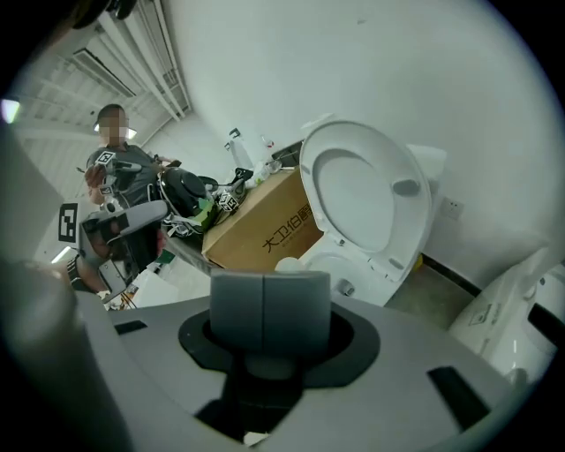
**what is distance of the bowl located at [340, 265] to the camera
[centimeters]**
Approximately 55.1 centimeters

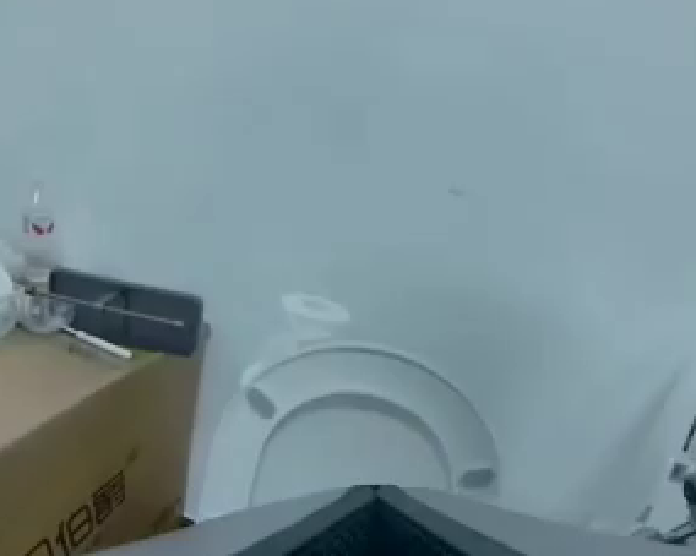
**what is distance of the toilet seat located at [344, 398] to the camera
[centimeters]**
Approximately 40.3 centimeters

